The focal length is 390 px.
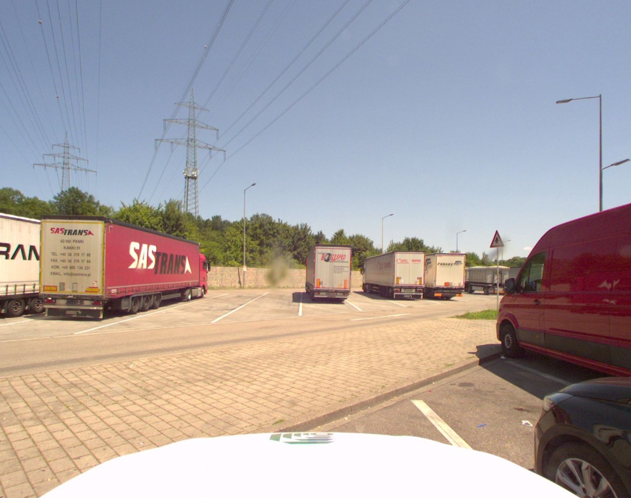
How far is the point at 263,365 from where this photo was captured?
6.64 meters

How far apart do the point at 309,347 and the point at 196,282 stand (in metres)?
20.8

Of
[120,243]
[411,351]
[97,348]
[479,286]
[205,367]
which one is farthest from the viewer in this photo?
[479,286]

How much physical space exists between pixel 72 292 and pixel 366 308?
51.6 feet

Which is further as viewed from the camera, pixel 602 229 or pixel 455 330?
pixel 455 330

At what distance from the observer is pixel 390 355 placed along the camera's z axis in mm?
7555

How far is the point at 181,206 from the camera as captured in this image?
47.3m

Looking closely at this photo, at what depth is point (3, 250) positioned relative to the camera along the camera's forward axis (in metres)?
14.6

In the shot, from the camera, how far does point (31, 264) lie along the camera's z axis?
16109mm

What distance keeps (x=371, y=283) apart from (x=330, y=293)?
16.8 meters

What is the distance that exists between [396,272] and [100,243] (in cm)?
2311

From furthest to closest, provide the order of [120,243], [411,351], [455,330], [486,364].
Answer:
[120,243] > [455,330] > [411,351] > [486,364]

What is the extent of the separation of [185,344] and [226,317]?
7.66m

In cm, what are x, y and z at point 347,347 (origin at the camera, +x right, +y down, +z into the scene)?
(66, 211, 840)

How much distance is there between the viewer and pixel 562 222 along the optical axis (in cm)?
666

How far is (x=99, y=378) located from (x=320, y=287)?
2155cm

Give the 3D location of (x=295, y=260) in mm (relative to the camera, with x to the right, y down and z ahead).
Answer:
(-3101, 1773, 57884)

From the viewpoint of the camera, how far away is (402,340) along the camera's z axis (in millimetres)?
9441

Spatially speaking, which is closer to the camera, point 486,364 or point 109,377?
point 109,377

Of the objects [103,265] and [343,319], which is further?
[343,319]

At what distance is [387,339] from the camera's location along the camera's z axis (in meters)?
9.60

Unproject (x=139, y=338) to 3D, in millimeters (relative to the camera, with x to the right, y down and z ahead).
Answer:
(-5029, 2502, 10709)

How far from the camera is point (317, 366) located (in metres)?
6.54
